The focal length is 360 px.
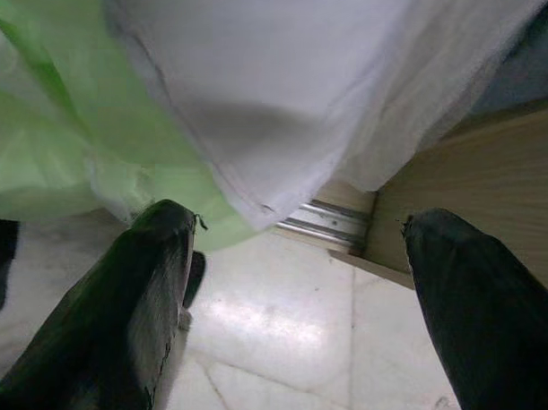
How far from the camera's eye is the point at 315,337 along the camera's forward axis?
0.650 m

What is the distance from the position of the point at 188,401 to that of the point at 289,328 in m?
0.211

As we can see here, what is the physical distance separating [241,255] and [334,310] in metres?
0.195

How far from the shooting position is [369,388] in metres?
0.668

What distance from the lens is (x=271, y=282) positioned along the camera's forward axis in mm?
633

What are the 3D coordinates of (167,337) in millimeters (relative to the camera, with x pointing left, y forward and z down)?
(24, 81, 30)

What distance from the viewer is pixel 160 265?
0.071m

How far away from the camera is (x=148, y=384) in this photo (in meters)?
0.070

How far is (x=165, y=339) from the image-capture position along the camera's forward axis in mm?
79

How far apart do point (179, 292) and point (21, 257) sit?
60.7cm

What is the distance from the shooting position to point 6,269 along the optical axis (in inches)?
21.86

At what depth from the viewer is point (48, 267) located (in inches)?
22.56

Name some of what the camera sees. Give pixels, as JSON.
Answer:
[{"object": "wooden wardrobe panel", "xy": [458, 198]}]

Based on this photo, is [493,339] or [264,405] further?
[264,405]

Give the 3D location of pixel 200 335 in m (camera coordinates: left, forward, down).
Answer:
(0.125, 0.617, 0.222)

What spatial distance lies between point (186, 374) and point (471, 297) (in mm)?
639

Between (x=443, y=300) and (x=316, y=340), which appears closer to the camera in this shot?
(x=443, y=300)
